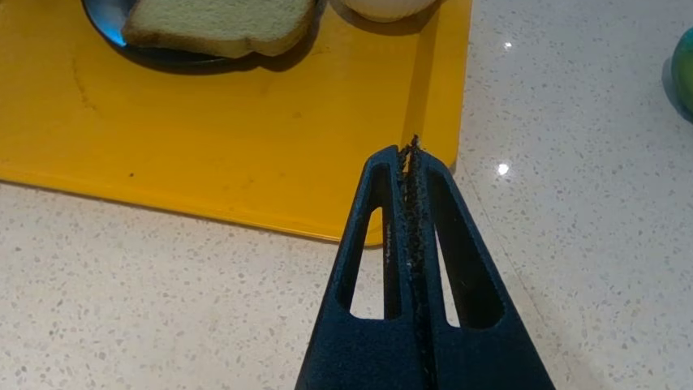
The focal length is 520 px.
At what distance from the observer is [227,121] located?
0.387 m

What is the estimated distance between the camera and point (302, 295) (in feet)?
1.064

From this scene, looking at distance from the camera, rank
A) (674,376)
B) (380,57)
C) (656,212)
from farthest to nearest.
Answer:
(380,57)
(656,212)
(674,376)

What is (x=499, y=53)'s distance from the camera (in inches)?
17.02

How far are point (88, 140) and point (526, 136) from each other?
1.053ft

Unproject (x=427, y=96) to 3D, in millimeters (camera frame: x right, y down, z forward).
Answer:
(57, -69, 364)

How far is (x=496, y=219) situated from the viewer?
0.352 metres

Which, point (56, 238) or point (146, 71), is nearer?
point (56, 238)

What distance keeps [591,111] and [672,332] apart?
0.174 m

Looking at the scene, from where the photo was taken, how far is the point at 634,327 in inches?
12.51

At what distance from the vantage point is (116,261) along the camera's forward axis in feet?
1.084

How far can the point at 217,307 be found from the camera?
1.040 ft

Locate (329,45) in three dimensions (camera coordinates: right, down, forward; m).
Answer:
(-0.014, -0.123, 0.427)

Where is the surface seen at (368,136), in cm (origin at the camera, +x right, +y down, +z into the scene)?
(1.6, -4.3, 38.2)

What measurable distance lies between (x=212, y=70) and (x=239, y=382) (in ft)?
0.786

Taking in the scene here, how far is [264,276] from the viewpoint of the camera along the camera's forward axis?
1.076 ft

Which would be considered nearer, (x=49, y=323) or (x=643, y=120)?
(x=49, y=323)

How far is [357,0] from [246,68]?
0.102 m

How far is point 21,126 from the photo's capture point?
380 millimetres

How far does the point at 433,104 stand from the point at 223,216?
0.161m

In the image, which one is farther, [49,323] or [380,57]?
[380,57]

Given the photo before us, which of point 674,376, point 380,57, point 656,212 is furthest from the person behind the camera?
point 380,57

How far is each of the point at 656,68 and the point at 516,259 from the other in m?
0.231
